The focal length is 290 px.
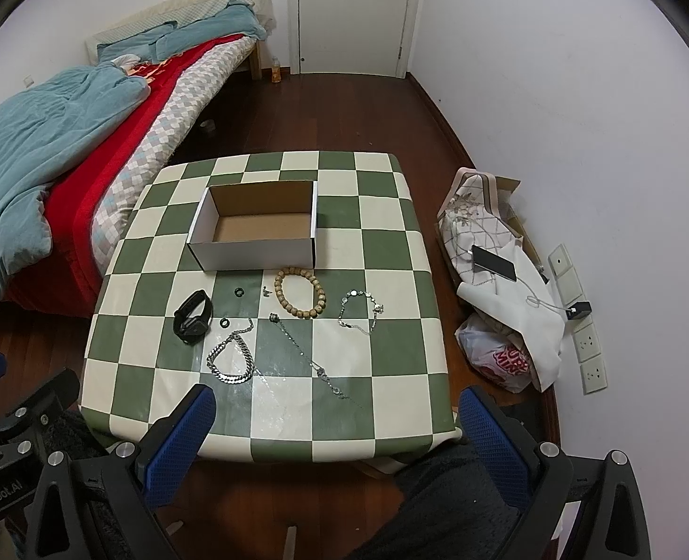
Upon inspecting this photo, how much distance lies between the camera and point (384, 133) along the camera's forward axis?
1442mm

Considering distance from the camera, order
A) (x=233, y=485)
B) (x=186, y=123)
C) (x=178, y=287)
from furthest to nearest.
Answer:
(x=186, y=123)
(x=233, y=485)
(x=178, y=287)

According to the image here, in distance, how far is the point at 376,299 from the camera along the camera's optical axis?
40.8 centimetres

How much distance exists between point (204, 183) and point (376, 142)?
109.3 cm

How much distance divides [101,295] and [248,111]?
159.1cm

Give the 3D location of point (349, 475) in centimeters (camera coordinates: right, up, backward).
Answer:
(1.5, -50.5, -63.0)

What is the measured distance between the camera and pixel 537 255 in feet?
2.653

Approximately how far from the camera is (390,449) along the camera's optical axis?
30.5cm

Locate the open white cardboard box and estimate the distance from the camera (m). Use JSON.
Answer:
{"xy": [255, 255], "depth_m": 0.390}

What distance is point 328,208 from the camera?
494 mm

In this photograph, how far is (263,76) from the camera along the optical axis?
187.2 cm

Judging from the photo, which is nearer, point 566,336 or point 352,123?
point 566,336

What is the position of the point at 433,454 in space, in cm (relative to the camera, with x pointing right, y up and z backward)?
(12.4, -23.7, -33.4)

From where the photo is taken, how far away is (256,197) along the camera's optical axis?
1.462ft

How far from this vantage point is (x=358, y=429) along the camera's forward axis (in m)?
0.315

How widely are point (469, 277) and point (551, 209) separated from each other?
383 mm

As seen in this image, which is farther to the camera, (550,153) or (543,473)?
(550,153)

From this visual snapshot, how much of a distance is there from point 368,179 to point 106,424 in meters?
0.617
